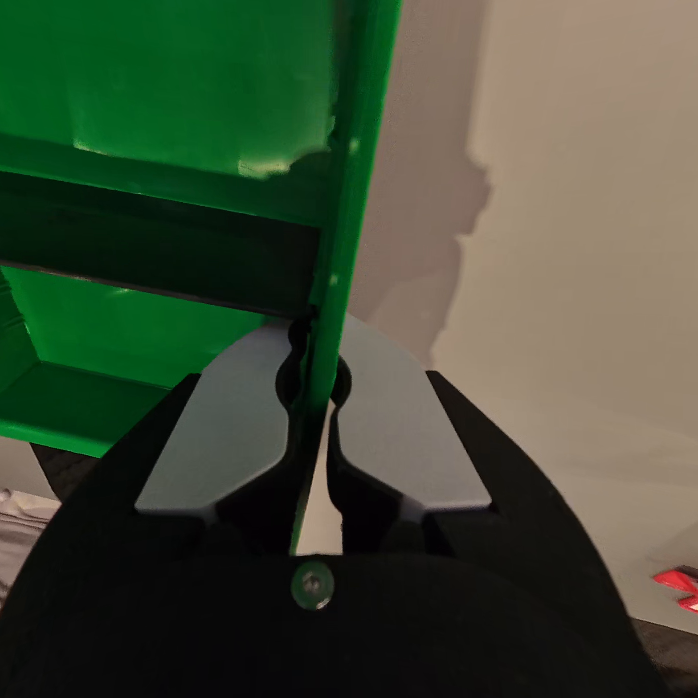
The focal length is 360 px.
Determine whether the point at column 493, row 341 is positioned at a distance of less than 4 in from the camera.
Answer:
no
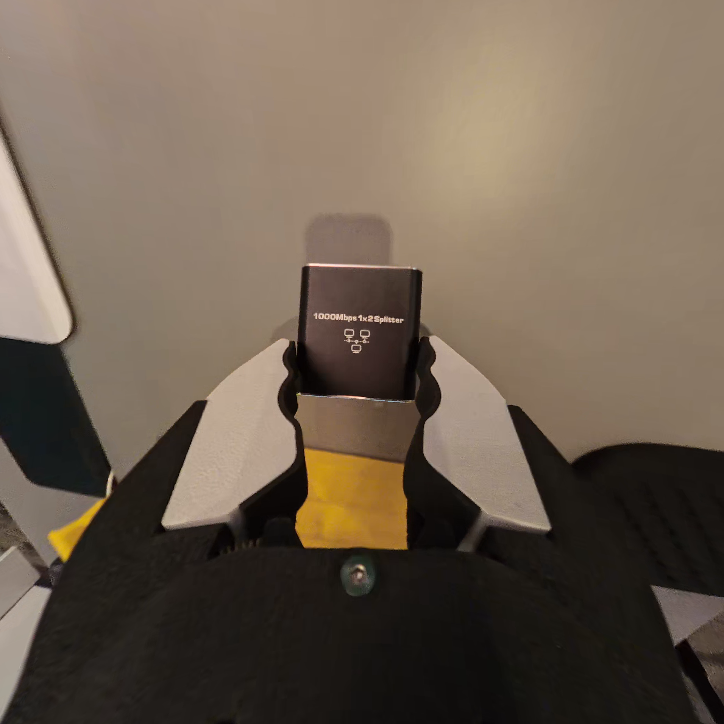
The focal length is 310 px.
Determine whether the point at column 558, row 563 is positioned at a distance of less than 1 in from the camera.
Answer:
no
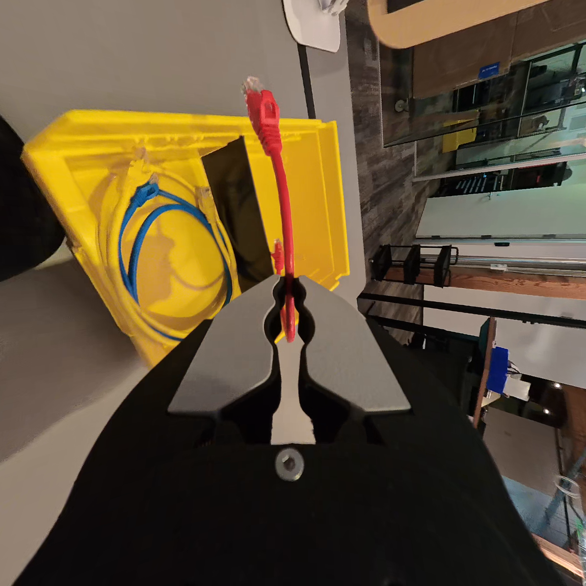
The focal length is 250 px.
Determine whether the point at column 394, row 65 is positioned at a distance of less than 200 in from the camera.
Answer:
yes
